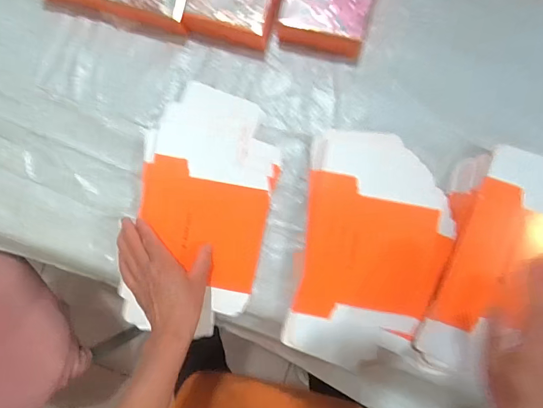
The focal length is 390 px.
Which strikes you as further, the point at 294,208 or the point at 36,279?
the point at 36,279

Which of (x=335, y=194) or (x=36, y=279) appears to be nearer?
(x=335, y=194)

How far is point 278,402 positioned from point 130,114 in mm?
484

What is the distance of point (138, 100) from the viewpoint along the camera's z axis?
0.487 m

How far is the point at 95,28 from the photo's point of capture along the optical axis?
498 mm

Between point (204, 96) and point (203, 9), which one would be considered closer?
point (203, 9)

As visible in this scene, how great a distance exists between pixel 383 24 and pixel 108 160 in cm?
37.8

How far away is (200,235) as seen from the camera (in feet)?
1.558

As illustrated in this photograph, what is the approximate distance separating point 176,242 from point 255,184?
0.396 feet

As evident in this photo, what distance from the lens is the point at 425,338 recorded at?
17.67 inches

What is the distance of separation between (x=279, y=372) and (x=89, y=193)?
0.867 m

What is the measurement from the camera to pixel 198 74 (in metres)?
0.487

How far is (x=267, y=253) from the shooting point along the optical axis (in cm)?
48.5

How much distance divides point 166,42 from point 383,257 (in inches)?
14.65

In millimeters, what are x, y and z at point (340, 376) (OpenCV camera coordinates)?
(99, 248, 554)

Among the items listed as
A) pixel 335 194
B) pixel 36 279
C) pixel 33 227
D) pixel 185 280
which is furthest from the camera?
pixel 36 279

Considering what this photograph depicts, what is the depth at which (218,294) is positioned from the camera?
1.561 ft

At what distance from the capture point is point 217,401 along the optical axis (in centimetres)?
61.5

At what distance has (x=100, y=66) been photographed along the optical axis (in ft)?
1.631

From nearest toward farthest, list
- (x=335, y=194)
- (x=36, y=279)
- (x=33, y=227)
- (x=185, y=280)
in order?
(x=185, y=280), (x=335, y=194), (x=33, y=227), (x=36, y=279)

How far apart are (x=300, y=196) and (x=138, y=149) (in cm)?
21.5

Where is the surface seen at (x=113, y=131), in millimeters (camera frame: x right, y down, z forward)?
(-203, -92, 492)

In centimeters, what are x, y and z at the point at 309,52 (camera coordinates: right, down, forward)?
(4.6, -18.5, 48.2)
